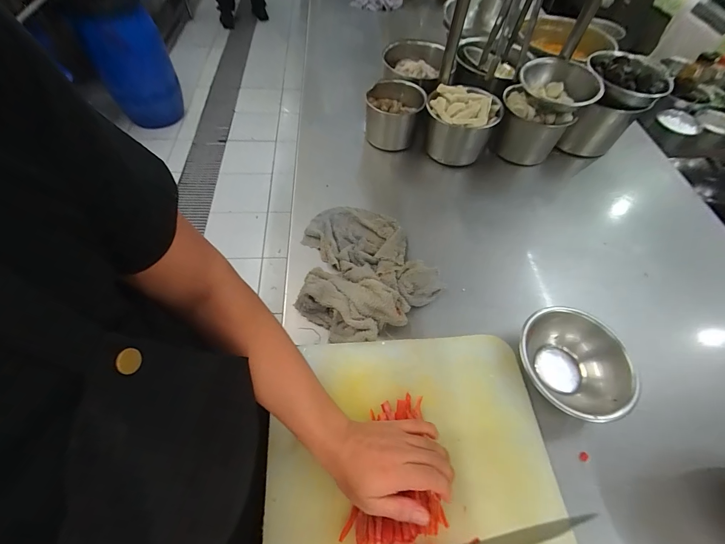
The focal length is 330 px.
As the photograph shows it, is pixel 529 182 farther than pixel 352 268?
Yes

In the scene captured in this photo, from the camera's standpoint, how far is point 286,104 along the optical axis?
2.041 metres

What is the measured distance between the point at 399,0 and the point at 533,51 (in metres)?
0.567

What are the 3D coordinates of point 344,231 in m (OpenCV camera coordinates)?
(-0.034, -0.076, 0.613)

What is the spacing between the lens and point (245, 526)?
0.368 meters

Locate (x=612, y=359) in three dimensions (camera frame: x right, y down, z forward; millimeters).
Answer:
(339, 119, 445)

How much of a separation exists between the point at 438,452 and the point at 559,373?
0.813 ft

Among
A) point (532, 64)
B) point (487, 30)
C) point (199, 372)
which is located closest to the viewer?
point (199, 372)

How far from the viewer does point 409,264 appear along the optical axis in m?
0.562

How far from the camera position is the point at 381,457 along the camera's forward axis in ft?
1.110

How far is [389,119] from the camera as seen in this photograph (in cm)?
68.3

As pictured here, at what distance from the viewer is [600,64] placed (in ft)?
2.438

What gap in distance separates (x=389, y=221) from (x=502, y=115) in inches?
13.27

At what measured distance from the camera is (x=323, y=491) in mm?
379

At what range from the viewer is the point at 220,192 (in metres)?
1.737

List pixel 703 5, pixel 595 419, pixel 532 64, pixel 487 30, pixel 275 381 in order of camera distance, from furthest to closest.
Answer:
pixel 703 5, pixel 487 30, pixel 532 64, pixel 595 419, pixel 275 381

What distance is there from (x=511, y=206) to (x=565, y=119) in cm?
21.6

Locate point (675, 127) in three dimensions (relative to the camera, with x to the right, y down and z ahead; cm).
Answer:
(94.9, -43.8, 99.6)

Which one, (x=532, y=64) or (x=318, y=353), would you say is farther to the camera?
(x=532, y=64)

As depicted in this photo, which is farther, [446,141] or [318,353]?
[446,141]

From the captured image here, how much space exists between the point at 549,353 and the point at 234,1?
278.8 centimetres

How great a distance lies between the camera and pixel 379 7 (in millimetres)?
1082

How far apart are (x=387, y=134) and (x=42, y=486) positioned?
72.6 cm
